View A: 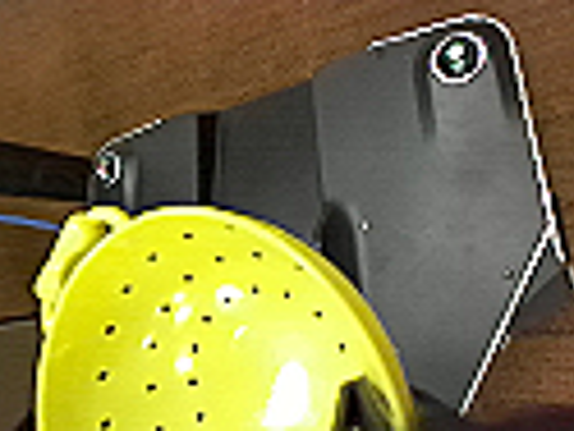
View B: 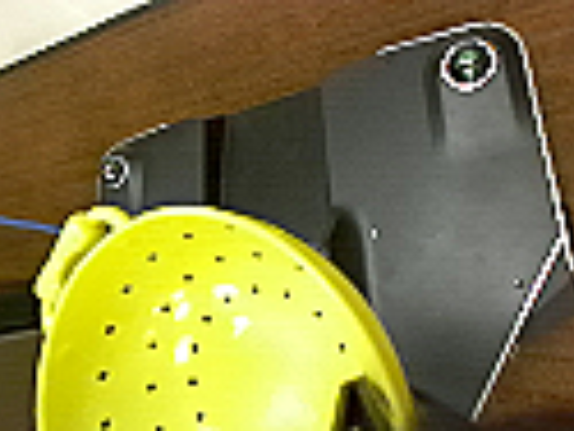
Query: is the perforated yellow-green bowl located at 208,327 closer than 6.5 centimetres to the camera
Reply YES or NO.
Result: NO.
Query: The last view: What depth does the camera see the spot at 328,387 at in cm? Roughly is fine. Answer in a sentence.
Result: Seen from the camera, the spot at 328,387 lies at a depth of 13 centimetres.
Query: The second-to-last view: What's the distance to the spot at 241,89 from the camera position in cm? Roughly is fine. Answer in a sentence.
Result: From the lens, the spot at 241,89 is about 74 centimetres away.
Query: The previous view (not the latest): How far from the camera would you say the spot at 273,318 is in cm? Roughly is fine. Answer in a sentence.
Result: The distance from the camera to the spot at 273,318 is 15 centimetres.
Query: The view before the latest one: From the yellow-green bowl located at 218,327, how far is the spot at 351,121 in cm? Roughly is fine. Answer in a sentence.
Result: The real-world distance between the yellow-green bowl located at 218,327 and the spot at 351,121 is approximately 37 centimetres.
